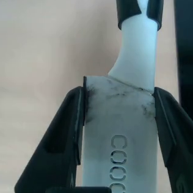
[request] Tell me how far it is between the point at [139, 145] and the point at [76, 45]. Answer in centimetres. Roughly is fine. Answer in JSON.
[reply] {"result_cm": 30}
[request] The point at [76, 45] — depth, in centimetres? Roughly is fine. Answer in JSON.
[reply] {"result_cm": 38}
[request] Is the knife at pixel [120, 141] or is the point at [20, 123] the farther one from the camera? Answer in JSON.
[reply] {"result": "point at [20, 123]"}
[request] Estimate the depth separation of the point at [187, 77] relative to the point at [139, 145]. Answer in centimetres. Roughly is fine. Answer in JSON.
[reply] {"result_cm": 23}
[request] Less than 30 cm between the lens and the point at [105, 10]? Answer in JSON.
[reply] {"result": false}
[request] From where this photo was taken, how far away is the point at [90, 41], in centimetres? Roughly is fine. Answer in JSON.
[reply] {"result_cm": 38}
